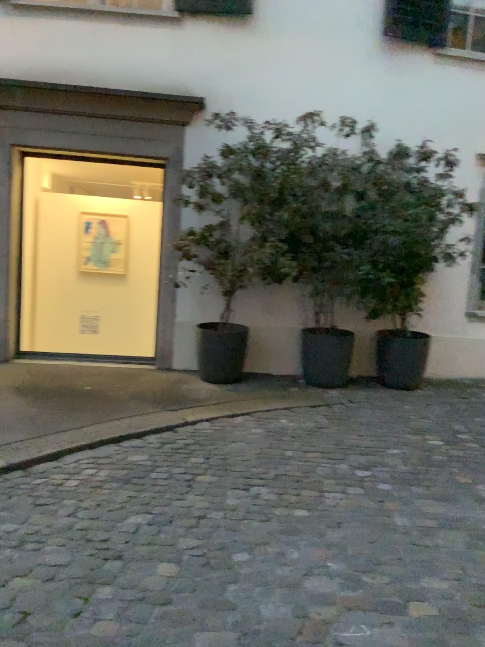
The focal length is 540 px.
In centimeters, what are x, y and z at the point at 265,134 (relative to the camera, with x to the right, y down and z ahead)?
(20, -153, 449)

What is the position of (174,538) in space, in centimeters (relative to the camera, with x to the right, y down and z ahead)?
(-30, 100, 242)

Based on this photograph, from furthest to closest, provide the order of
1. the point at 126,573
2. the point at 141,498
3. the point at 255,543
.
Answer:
the point at 141,498 > the point at 255,543 > the point at 126,573

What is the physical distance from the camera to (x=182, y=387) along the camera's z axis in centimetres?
493

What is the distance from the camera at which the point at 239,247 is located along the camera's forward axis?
4871 mm

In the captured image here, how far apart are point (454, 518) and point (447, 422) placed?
168cm

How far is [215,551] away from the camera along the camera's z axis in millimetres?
2318

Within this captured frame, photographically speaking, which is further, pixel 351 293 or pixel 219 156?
pixel 351 293

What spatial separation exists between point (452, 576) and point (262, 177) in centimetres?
344

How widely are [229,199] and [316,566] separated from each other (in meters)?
3.33

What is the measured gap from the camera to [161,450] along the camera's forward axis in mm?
3486

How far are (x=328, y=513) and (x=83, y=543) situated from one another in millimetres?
1183

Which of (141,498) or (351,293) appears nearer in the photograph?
(141,498)

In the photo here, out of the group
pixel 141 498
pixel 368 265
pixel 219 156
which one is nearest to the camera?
pixel 141 498

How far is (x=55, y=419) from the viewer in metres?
3.86

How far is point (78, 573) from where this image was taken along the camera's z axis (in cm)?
214

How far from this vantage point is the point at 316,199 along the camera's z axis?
15.8ft

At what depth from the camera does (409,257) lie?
4.79 m

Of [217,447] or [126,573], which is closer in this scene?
[126,573]

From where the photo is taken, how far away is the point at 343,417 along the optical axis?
14.2 ft

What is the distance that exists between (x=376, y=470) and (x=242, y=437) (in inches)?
38.2

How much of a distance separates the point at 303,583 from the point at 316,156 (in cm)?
350

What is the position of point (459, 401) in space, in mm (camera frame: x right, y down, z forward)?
(1971, 771, 4836)
